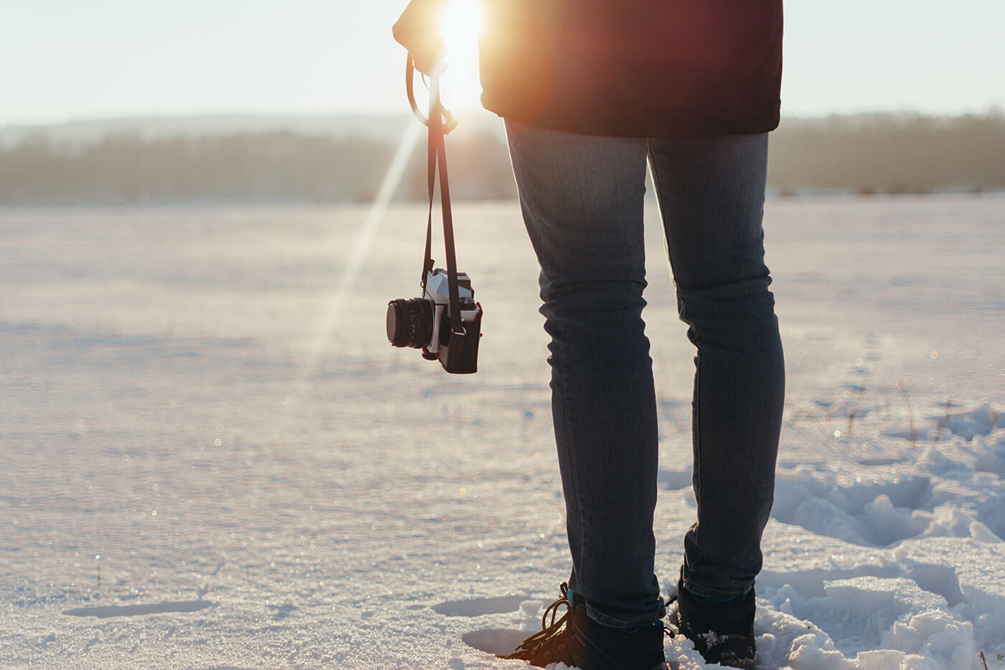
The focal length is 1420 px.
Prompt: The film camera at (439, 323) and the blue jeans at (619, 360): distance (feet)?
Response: about 1 ft

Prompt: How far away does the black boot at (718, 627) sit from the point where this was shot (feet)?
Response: about 6 ft

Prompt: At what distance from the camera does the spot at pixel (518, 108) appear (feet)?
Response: about 5 ft

